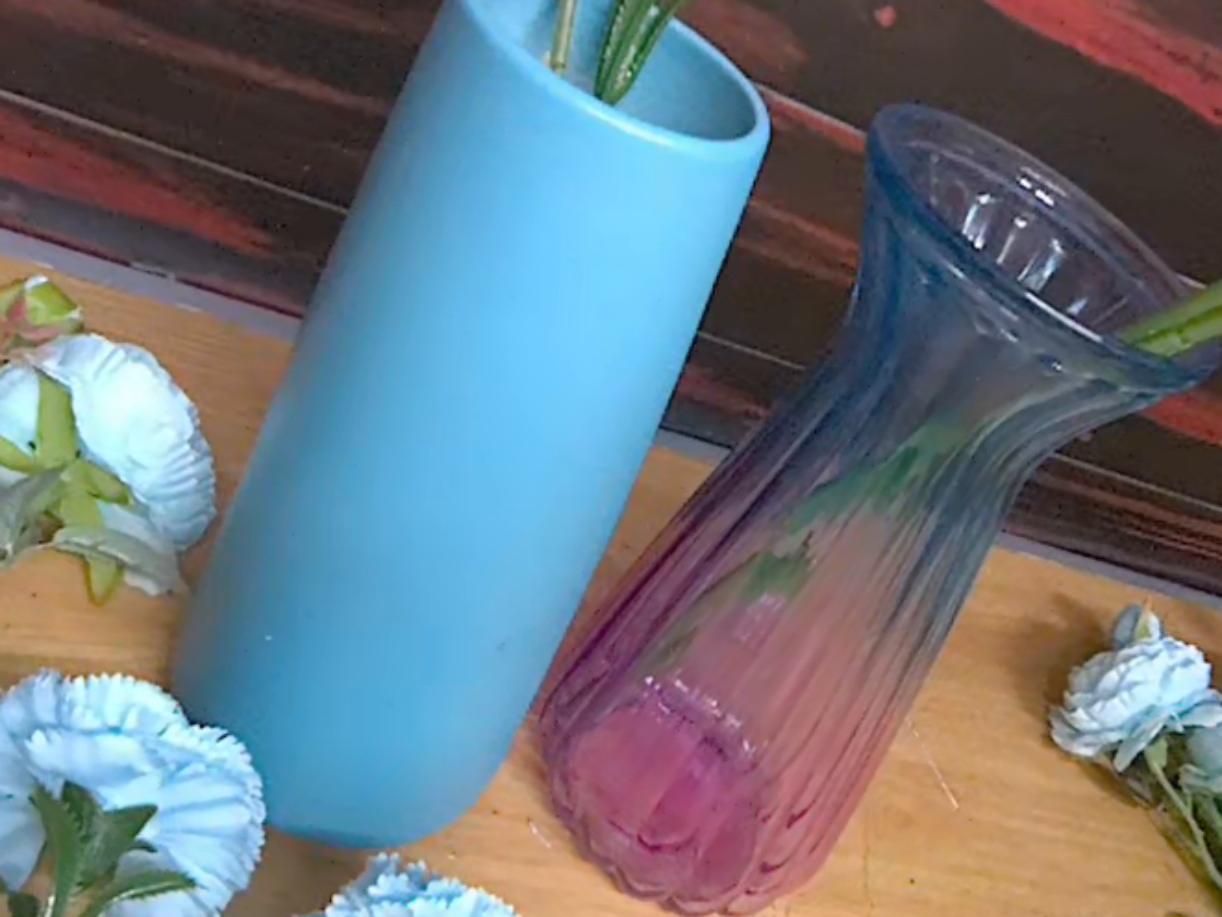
Which vertical direction in the frame gets the purple vase near (745, 665) over to the blue vase near (548, 210)? -> Up
The blue vase near (548, 210) is the target. Which way does the purple vase near (745, 665) have to move in the image to reach it, right or left? -> Left
With an aperture of 20 cm, is the gripper too narrow for the blue vase near (548, 210)? -> No
